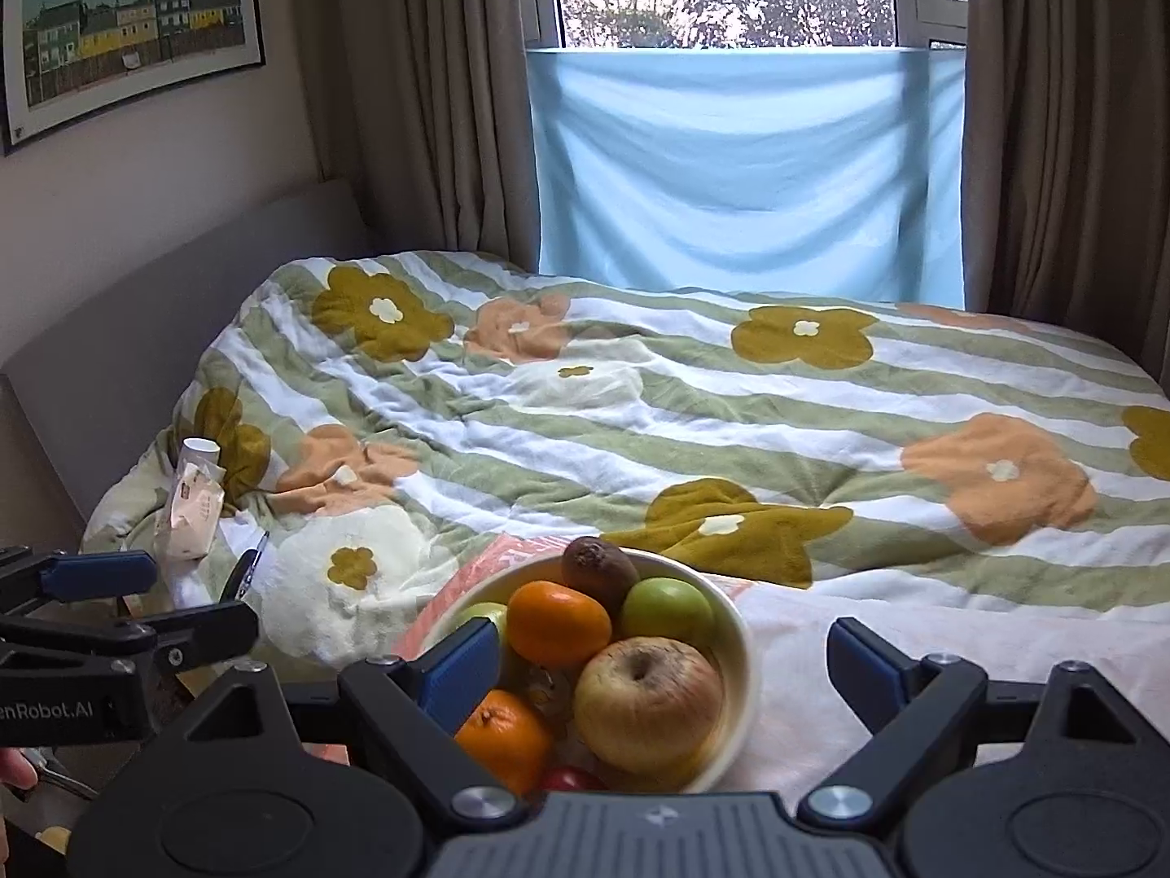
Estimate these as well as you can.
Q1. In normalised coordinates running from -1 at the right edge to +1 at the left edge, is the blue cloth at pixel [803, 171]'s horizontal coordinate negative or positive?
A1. Negative.

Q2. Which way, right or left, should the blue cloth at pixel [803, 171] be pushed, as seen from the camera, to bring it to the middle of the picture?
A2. Left.

